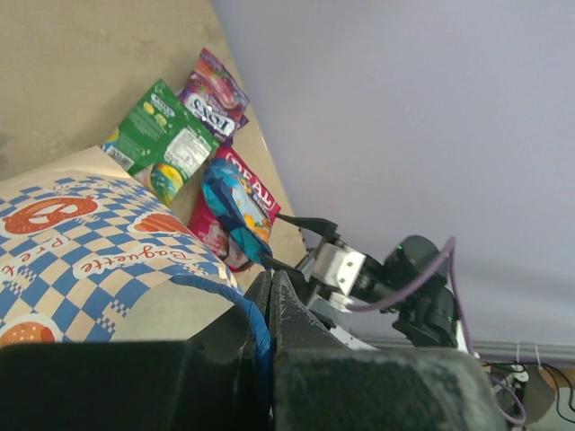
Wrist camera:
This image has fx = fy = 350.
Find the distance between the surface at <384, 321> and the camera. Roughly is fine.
approx. 94 cm

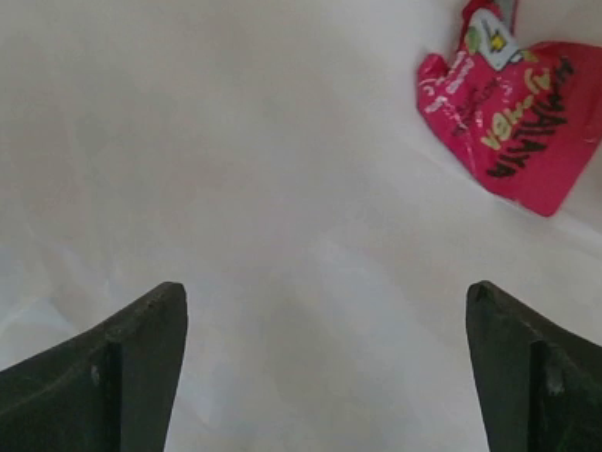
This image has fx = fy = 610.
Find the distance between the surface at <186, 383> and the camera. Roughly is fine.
approx. 24 cm

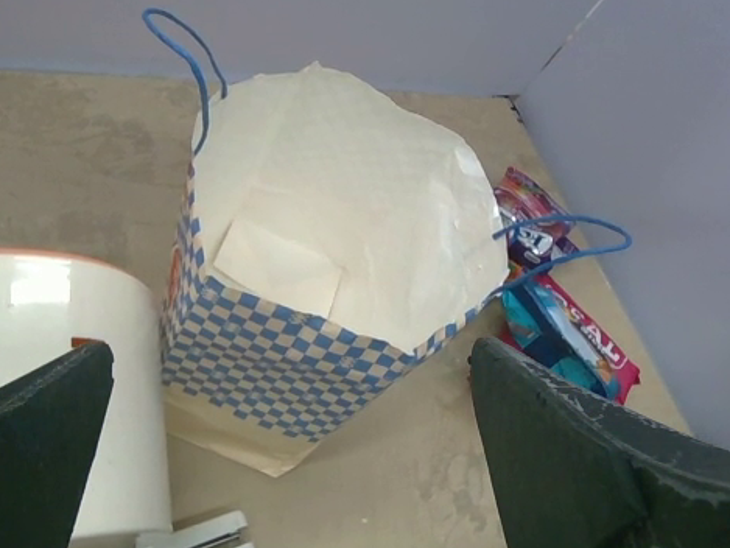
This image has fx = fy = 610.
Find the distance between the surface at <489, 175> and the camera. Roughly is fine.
approx. 98 cm

